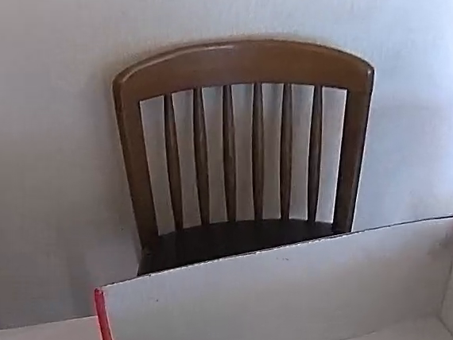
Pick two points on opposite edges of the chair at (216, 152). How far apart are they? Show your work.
Actual size ≈ 43.9 cm
Edge pixels: (124, 166), (368, 130)
Apparent size = √((368 − 124)² + (166 − 130)²) = 247 px
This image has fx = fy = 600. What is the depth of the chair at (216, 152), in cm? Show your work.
Distance from the camera = focal length × actual size / apparent size = 600 × 43.9 / 247 = 106.6 cm
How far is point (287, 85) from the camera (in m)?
1.034
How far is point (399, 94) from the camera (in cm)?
118.3
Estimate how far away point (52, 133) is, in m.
1.008
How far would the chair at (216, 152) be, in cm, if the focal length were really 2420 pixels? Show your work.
Distance from the camera = focal length × actual size / apparent size = 2420 × 43.9 / 247 = 430.1 cm
